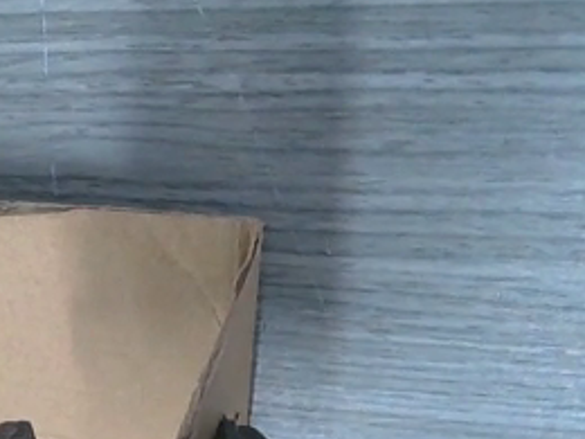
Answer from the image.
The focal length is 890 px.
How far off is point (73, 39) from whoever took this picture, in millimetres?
165 millimetres

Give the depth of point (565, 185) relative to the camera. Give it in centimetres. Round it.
16 centimetres

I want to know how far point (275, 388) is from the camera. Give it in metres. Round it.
0.18 metres

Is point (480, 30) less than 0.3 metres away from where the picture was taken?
yep

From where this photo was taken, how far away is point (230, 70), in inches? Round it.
6 inches

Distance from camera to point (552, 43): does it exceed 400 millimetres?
nope

